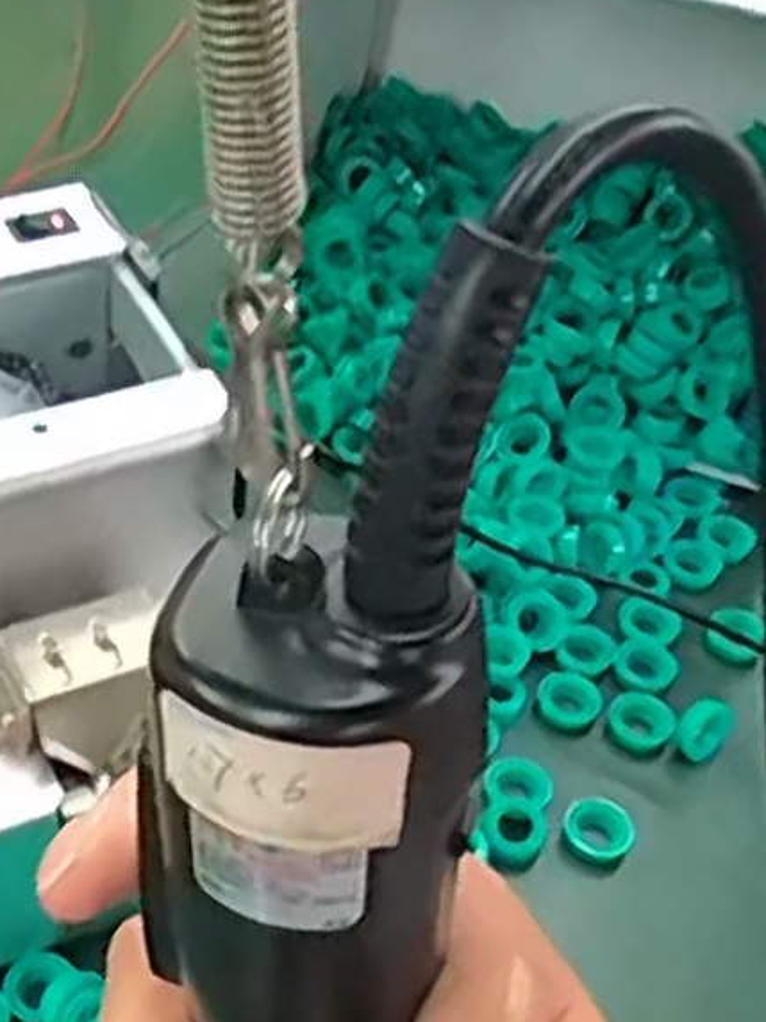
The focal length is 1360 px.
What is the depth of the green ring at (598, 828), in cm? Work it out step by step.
Edge pixels: (560, 834), (636, 834)
True size ≈ 2.5 cm
Size in the image = 636 − 560 = 76 px
Distance = focal length × true size / size in the image = 1360 × 2.5 / 76 = 44.7 cm
